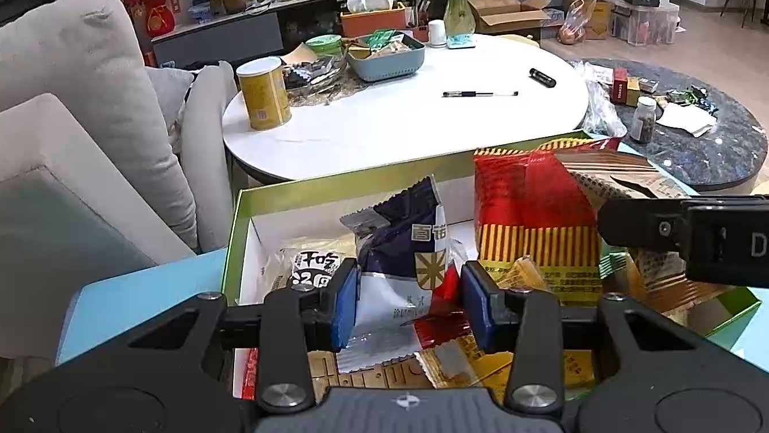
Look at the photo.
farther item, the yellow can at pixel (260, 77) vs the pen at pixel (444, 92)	The pen.
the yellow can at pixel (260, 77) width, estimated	7.7 centimeters.
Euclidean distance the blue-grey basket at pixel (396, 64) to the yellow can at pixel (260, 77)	30.2 centimeters.
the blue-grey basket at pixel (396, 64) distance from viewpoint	88.8 centimeters.
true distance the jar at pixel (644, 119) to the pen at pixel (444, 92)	40.2 centimeters.
